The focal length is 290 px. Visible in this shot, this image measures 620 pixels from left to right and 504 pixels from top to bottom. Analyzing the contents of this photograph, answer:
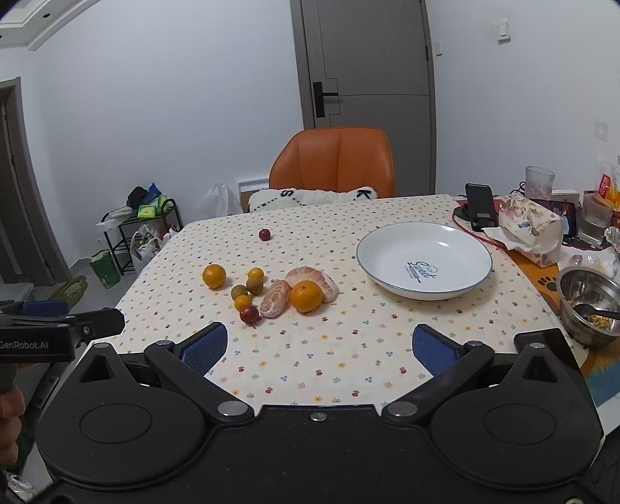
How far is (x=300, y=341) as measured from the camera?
0.333m

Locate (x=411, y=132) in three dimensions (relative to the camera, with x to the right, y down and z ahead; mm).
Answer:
(609, -820, 1720)

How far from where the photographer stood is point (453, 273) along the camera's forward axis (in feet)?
1.320

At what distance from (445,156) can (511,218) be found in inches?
55.37

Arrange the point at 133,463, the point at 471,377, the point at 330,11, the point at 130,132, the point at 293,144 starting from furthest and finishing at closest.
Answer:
the point at 130,132
the point at 330,11
the point at 293,144
the point at 471,377
the point at 133,463

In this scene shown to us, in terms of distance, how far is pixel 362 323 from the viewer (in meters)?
0.348

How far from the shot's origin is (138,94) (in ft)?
4.936

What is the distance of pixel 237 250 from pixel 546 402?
1.802ft

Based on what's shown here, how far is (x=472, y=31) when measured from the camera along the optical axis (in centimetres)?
93.6

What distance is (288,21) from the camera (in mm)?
1350

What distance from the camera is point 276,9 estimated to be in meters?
1.302

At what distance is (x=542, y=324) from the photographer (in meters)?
0.284

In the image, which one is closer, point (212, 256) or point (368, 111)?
point (212, 256)

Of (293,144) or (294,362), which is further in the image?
(293,144)

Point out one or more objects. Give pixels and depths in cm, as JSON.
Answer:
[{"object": "empty white bowl", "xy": [424, 260], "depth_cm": 44.3}]

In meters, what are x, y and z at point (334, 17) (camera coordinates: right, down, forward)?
(0.099, -1.478, 1.337)

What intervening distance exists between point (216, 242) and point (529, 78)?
1190 mm

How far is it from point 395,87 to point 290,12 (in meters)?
0.834
